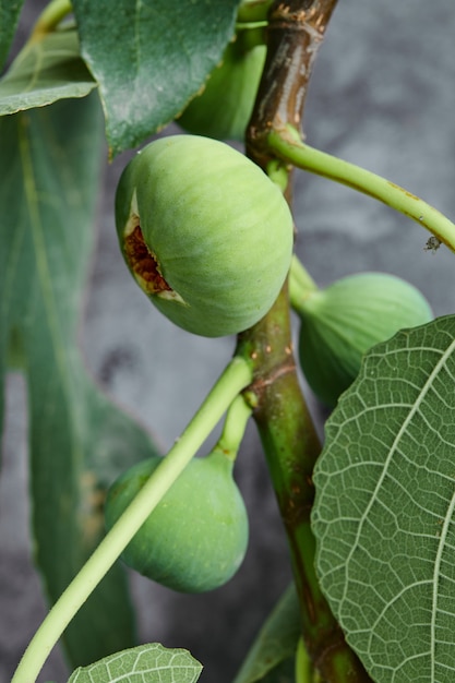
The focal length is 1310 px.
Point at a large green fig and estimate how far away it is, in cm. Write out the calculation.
Position in the image: (203, 234)
Endpoints: (157, 140), (249, 325)
Span in the image = √((249 − 157)² + (325 − 140)²) = 207 px
Physical span ≈ 4.7 cm
Distance = focal length × physical span / span in the image = 1310 × 4.7 / 207 = 29.7 cm
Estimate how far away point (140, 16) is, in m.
0.34
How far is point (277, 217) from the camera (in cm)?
30.2
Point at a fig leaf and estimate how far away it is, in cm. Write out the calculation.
Position in the image: (142, 667)
Endpoints: (73, 672), (199, 662)
Span in the image = √((199 − 73)² + (672 − 662)²) = 126 px
Physical span ≈ 2.9 cm
Distance = focal length × physical span / span in the image = 1310 × 2.9 / 126 = 30.2 cm
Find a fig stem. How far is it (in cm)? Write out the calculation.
Position in the image: (234, 428)
Endpoints: (226, 456), (242, 396)
Span in the image = √((242 − 226)² + (456 − 396)²) = 62 px
Physical span ≈ 1.6 cm
Distance = focal length × physical span / span in the image = 1310 × 1.6 / 62 = 33.8 cm
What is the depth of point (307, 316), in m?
0.39
